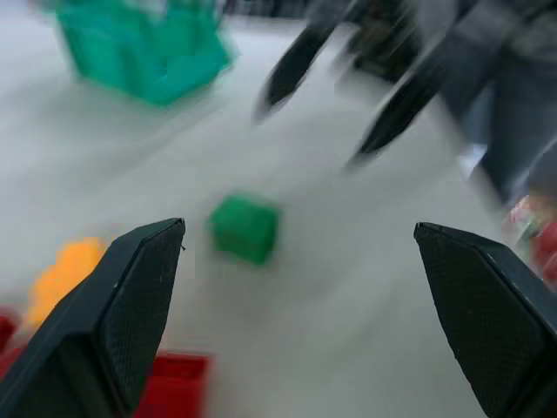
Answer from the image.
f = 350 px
which one is more distant the green block at pixel <245, 229> or pixel <501, 380>
Answer:
the green block at pixel <245, 229>
Looking at this photo, what's the depth of pixel <167, 307>?
Answer:
8.7 cm
What's the camera depth reading for pixel <122, 246>?
Answer:
7.5 cm
farther from camera: pixel <479, 341> or pixel <526, 109>?
Answer:
pixel <526, 109>
How far off is the green block at pixel <245, 229> from pixel <526, 109>?
Answer:
92.0 cm
